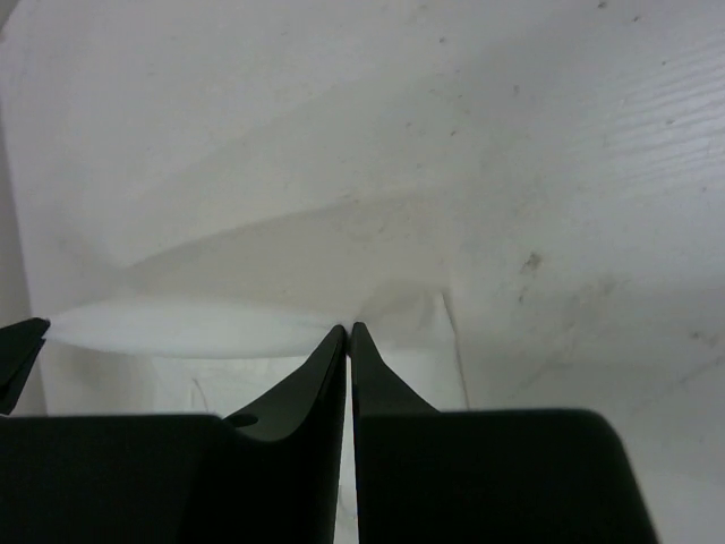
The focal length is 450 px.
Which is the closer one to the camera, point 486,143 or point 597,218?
point 597,218

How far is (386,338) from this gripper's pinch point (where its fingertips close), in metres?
0.115

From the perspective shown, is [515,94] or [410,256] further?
[410,256]

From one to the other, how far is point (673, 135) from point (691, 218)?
0.033 meters

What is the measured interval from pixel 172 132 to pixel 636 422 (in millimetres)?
385

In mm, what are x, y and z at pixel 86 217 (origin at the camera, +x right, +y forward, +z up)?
(-316, 502, 67)

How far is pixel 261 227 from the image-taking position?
0.320m

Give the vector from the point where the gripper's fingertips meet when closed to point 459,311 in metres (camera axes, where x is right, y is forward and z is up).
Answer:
(0.054, 0.083, 0.001)

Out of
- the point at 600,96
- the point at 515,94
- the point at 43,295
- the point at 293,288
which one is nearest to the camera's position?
the point at 600,96

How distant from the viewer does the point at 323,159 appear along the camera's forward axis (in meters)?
0.278

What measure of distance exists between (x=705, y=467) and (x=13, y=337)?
1.543 feet

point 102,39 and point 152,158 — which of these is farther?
point 102,39

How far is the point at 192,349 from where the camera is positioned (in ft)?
1.271

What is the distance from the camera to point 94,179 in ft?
1.576

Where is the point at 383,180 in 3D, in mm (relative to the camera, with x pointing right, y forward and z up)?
(11, 252, 54)

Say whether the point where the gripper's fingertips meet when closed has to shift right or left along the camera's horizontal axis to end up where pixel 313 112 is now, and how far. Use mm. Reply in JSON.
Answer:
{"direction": "left", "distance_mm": 27}

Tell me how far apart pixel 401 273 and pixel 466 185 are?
0.198ft

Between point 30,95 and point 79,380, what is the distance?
0.375 m

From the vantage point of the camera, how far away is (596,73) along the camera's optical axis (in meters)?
0.183

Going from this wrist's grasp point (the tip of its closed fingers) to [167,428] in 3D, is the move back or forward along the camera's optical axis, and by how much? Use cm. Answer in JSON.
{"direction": "back", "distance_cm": 11.6}

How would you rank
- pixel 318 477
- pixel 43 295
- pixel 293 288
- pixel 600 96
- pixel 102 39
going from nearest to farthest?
pixel 318 477, pixel 600 96, pixel 293 288, pixel 102 39, pixel 43 295

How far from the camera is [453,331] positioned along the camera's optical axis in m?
0.235

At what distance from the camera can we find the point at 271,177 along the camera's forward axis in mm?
308

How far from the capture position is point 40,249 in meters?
0.604

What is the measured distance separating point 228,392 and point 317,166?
7.95 inches

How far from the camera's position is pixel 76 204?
51.6 cm

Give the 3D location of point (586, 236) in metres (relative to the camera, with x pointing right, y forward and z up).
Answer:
(0.096, 0.192, 0.017)
